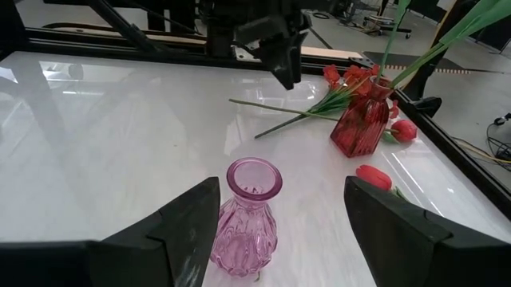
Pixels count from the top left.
| the red tulip @ (370, 174) from gripper fingertips | 10.4 inches |
| fingertips → the red vase @ (355, 135) | 11.9 inches |
| the pink vase @ (245, 240) L/R of the jaws | left |
| forward gap from the fingertips along the approach axis to the pink vase @ (245, 240) | 2.3 inches |
